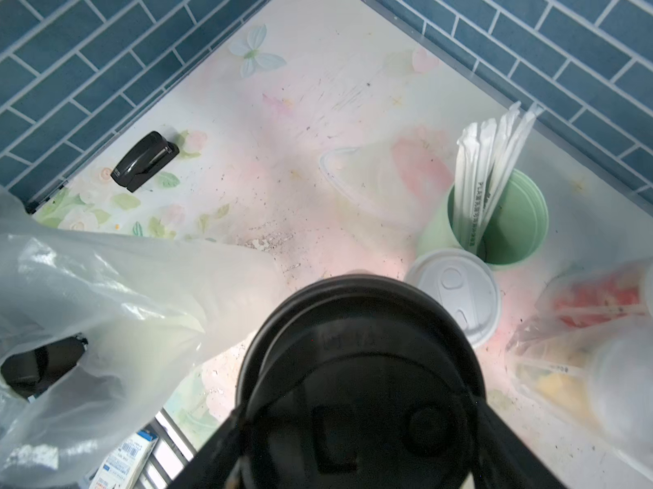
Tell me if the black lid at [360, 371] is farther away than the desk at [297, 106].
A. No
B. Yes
A. No
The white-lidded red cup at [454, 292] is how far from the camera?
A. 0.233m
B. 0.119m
A. 0.233m
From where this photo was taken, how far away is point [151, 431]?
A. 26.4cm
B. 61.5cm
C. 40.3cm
C. 40.3cm
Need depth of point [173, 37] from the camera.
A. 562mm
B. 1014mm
A. 562mm
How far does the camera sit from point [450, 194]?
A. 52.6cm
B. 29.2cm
B. 29.2cm
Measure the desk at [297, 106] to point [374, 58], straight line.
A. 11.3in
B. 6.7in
B. 6.7in
